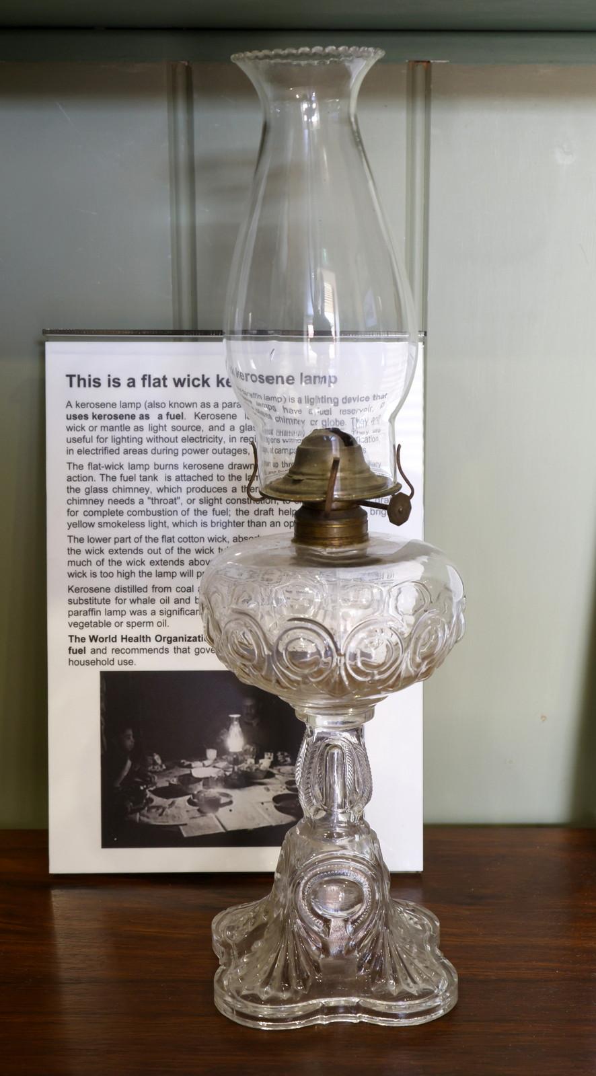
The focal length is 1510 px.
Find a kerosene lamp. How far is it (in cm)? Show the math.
Location: (329, 567)
Edge pixels: (314, 55), (337, 1019)
Size in pixels = √((337 - 314)² + (1019 - 55)²) = 964 px
Physical size ≈ 45.2 cm
Distance from the camera = focal length · physical size / size in pixels = 1510 · 45.2 / 964 = 70.8 cm
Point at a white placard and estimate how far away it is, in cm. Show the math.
Location: (150, 625)
Edge pixels: (124, 341), (218, 866)
Size in pixels = √((218 - 124)² + (866 - 341)²) = 533 px
Physical size ≈ 30.3 cm
Distance from the camera = focal length · physical size / size in pixels = 1510 · 30.3 / 533 = 85.8 cm
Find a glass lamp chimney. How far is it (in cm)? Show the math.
Location: (317, 272)
Edge pixels: (298, 497), (305, 52)
Size in pixels = √((305 - 298)² + (497 - 52)²) = 445 px
Physical size ≈ 20.8 cm
Distance from the camera = focal length · physical size / size in pixels = 1510 · 20.8 / 445 = 70.6 cm
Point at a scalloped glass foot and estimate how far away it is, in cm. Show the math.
Location: (331, 941)
Edge pixels: (213, 933), (448, 961)
Size in pixels = √((448 - 213)² + (961 - 933)²) = 237 px
Physical size ≈ 11.4 cm
Distance from the camera = focal length · physical size / size in pixels = 1510 · 11.4 / 237 = 72.6 cm
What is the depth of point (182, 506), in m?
0.851
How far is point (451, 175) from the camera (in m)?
0.856
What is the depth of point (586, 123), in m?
0.853
